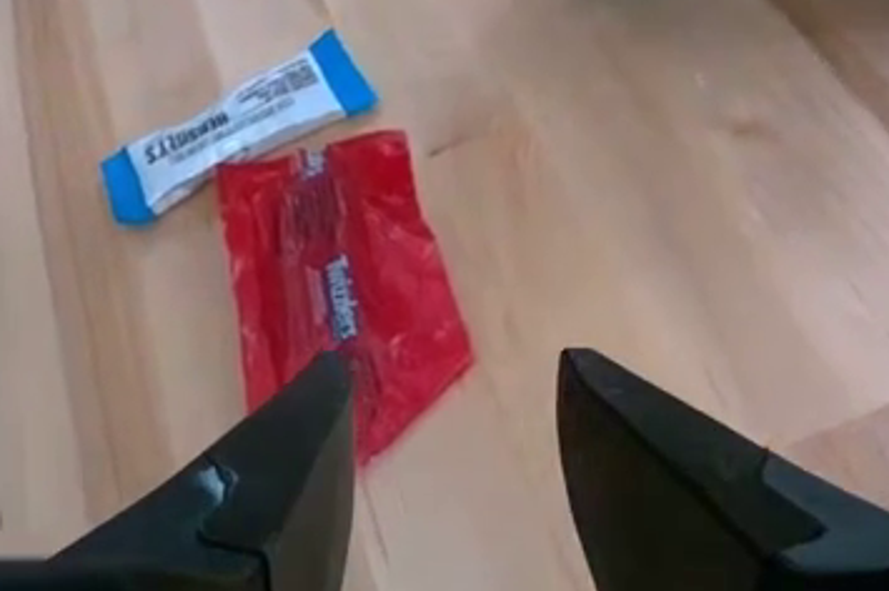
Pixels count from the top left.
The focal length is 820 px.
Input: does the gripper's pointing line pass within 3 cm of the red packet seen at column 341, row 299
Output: No.
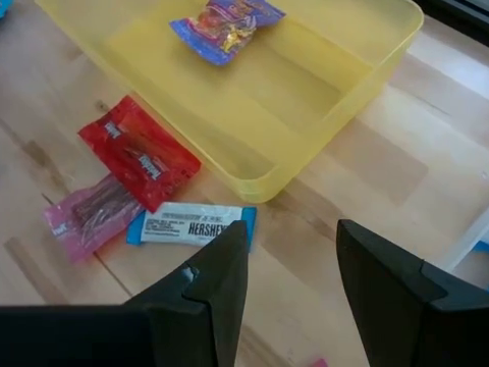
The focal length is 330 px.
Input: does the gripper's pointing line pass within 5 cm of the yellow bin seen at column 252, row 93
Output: Yes.
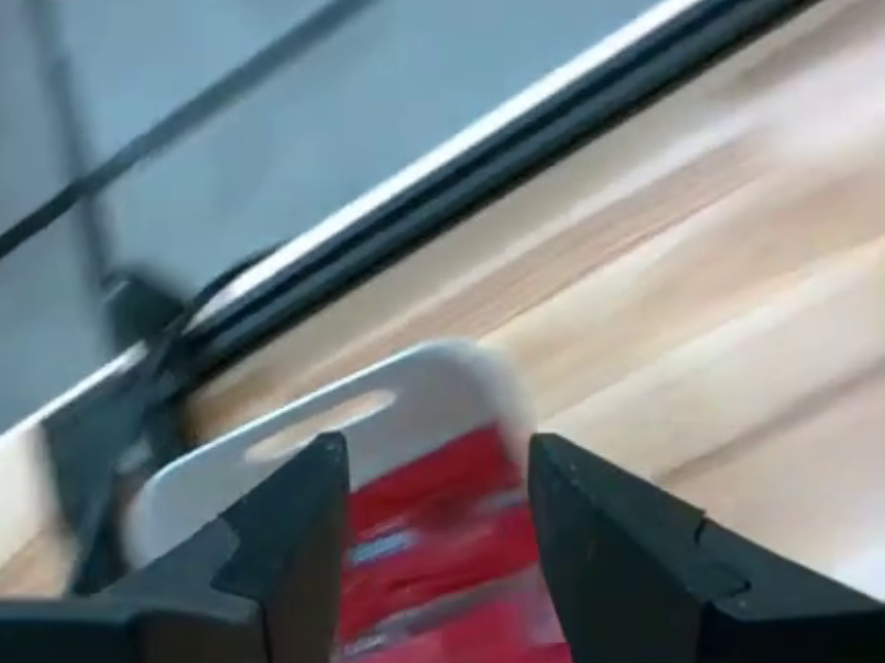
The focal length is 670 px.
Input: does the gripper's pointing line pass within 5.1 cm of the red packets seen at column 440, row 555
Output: No.
